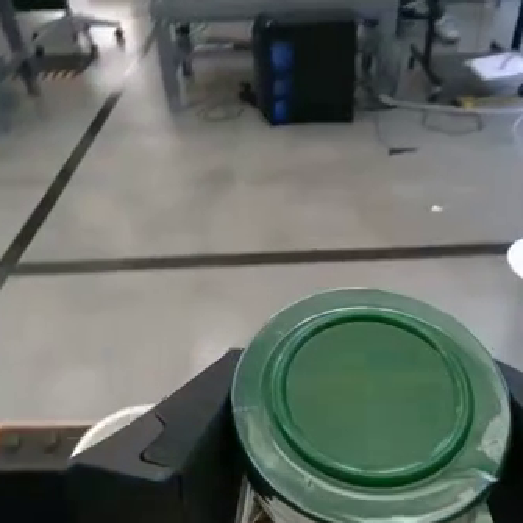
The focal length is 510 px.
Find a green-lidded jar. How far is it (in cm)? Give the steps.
Position in the image: (373, 408)
Endpoints: (236, 425), (509, 425)
Size in the image = 509 - 236 = 273 px
Physical size: about 4.3 cm
Depth = focal length * physical size / size in the image = 510 * 4.3 / 273 = 8.0 cm
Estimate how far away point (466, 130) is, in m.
2.511
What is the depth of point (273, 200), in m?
2.057
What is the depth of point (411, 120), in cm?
260.5
